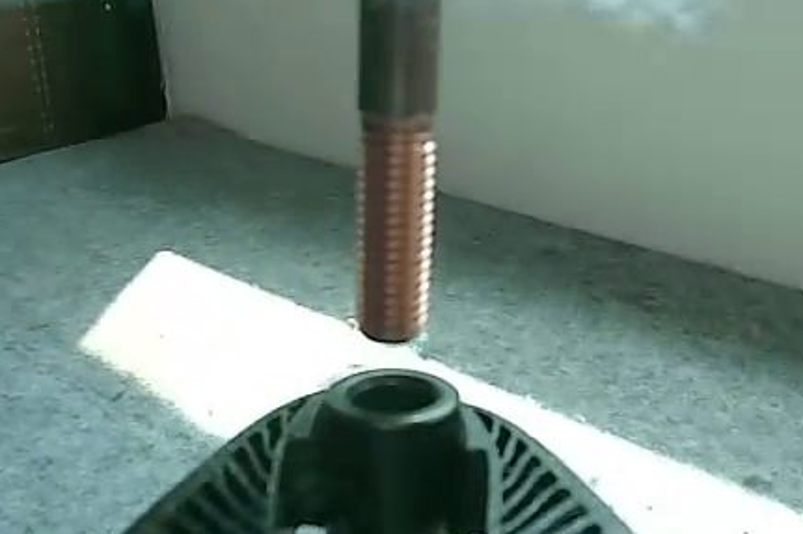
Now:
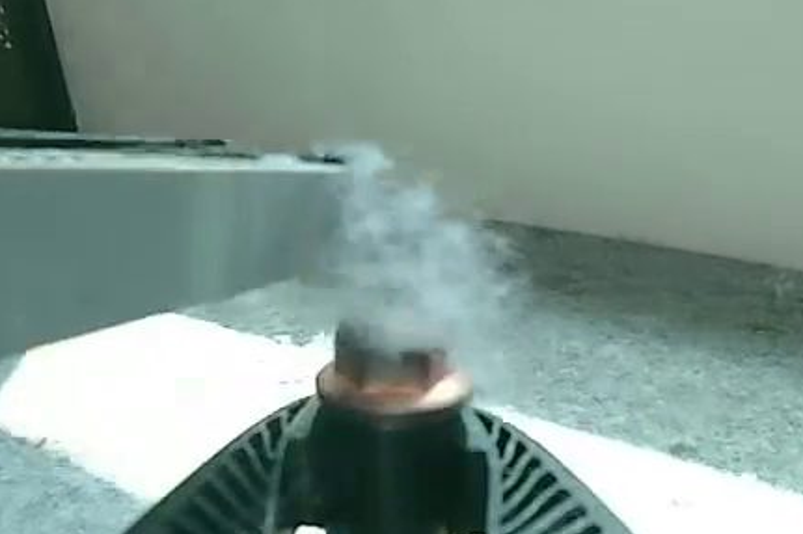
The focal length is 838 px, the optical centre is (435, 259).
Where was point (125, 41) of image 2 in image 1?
[226, 14]
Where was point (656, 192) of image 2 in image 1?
[746, 218]
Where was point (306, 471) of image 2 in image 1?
on the gripper
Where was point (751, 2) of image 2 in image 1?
out of view
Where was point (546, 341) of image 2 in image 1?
[621, 356]
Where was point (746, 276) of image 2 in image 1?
out of view
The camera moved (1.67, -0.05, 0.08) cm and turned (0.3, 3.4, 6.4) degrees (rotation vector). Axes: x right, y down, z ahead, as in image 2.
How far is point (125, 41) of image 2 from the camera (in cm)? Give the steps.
Same point in image 1: (226, 14)
Lens distortion: small
Without the rotation = (226, 14) rotated by (-0.3, -3.4, -6.4) degrees = (146, 42)
Parallax in x = 146 − 125 = 21 px
Pixels from centre = 146 − 435 = -289 px
Depth = (focal length × move right − pixels from centre × move ahead) ÷ parallax = (838 × 1.67 − (-289) × 0.08) ÷ 21 = (1399.46 − (-23.12)) ÷ 21 = 1422.58 ÷ 21 = 67.7 cm
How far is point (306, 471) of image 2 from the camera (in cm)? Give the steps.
Same point in image 1: it moves with the camera, so can't triangulate
Estimated depth ≈ 11.3 cm
